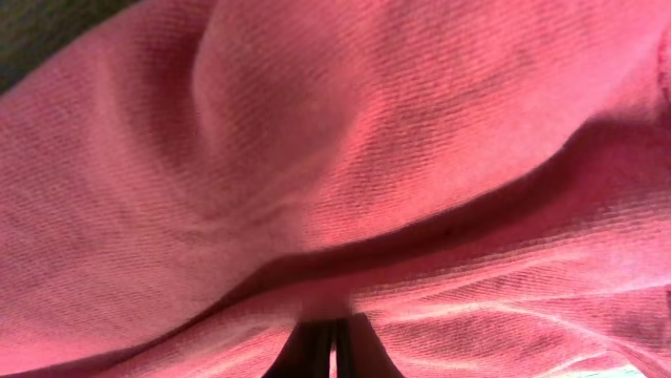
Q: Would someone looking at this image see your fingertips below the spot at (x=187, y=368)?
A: no
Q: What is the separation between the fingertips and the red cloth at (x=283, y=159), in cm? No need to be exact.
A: 5
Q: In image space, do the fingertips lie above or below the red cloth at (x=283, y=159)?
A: below
